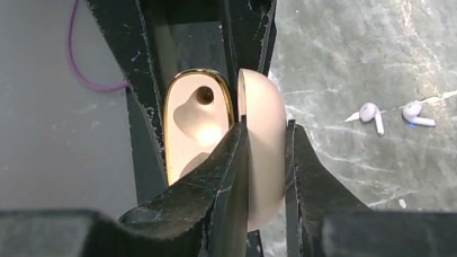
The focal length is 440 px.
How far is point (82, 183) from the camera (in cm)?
46.5
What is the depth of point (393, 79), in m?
0.422
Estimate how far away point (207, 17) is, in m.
0.202
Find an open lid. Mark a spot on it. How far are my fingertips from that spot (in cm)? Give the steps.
Where the fingertips would meet: at (268, 135), depth ≈ 14.9 cm
Open lid: at (267, 151), depth ≈ 13.7 cm
Forward = object depth − fingertip depth = 13.7 − 14.9 = -1.2 cm
Right of the fingertips ≈ 0.0 cm
Down from the fingertips ≈ 0.4 cm
Straight-line distance = √(forward² + right² + down²) = √((-1.2)² + 0.0² + 0.4²) = 1.3 cm
